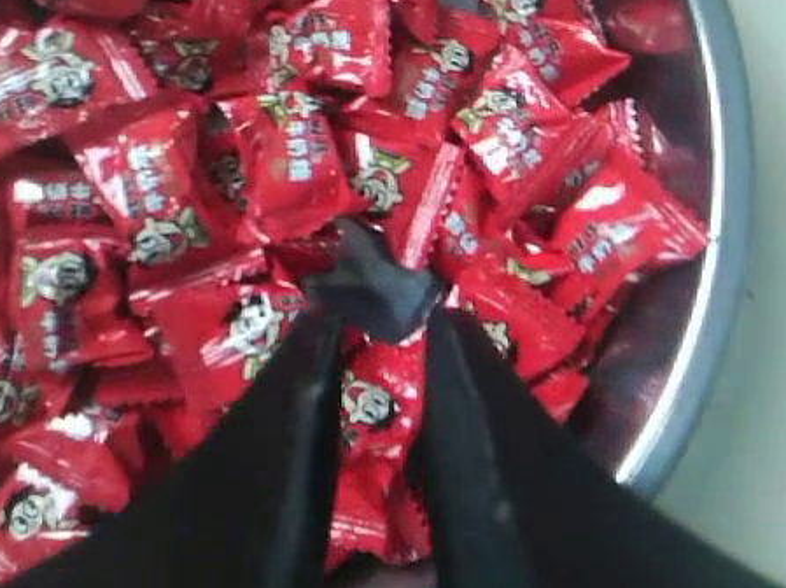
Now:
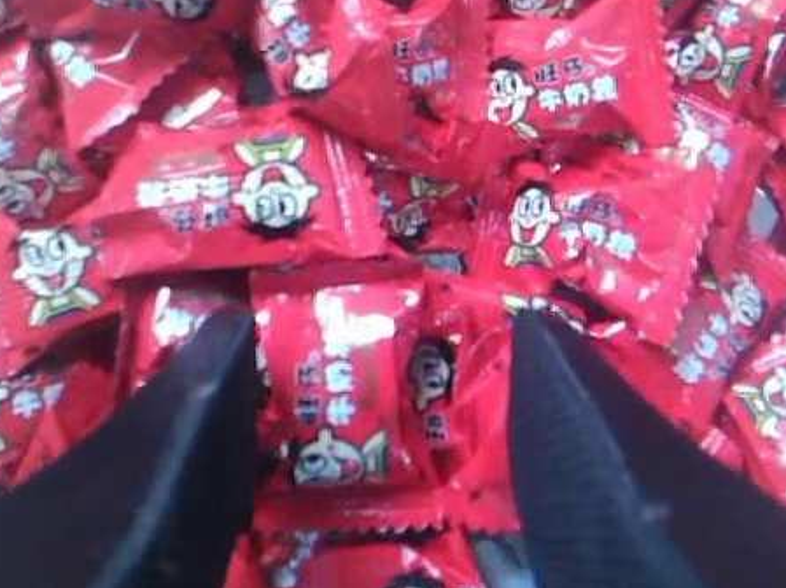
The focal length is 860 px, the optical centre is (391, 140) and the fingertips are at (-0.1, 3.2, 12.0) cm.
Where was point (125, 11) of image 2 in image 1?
out of view
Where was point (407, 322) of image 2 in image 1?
[186, 131]
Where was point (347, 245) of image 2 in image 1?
[128, 95]
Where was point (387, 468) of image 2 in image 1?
[204, 232]
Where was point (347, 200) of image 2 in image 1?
[120, 65]
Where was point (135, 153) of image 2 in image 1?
out of view
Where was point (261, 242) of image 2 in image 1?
[64, 111]
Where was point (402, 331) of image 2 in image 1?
[183, 137]
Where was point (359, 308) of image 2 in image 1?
[147, 131]
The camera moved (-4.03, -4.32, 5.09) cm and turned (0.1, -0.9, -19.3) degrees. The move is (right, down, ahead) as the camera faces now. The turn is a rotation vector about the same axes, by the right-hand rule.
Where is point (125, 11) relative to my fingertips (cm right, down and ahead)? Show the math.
Same point in image 1: out of view, so can't triangulate
Depth by eye ~ 13.7 cm
Right of the camera = (x - centre x) * depth / focal length = (125 - 391) * 13.7 / 860 = -4.2 cm
Down from the camera = (y - centre y) * depth / focal length = (11 - 140) * 13.7 / 860 = -2.1 cm
From the fingertips = (right, down, depth) - fingertips = (-4.2, -2.1, 13.7) - (-0.1, 3.2, 12.0) = (-4.1, -5.3, 1.7) cm
Between the fingers? no
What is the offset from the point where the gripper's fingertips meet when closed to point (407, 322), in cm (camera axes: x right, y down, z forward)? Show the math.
Same point in image 1: (186, 131)
Lens distortion: small
With the camera's turn undone = (186, 131) rotated by (-0.1, 0.9, 19.3) degrees = (214, 68)
Parallax in y = 68 - 322 = -254 px
Pixels from centre = 68 - 140 = -72 px
Depth = (focal length * move down - pixels from centre * move ahead) / parallax = (860 * (-4.32) - (-72) * 5.09) / (-254) = (-3715.2 - (-366.48)) / (-254) = -3348.72 / (-254) = 13.2 cm
Right of the camera = (x - centre x) * depth / focal length = (407 - 391) * 13.2 / 860 = 0.2 cm
Down from the camera = (y - centre y) * depth / focal length = (322 - 140) * 13.2 / 860 = 2.8 cm
From the fingertips = (right, down, depth) - fingertips = (0.2, 2.8, 13.2) - (-0.1, 3.2, 12.0) = (0.3, -0.4, 1.2) cm
Between the fingers? maybe
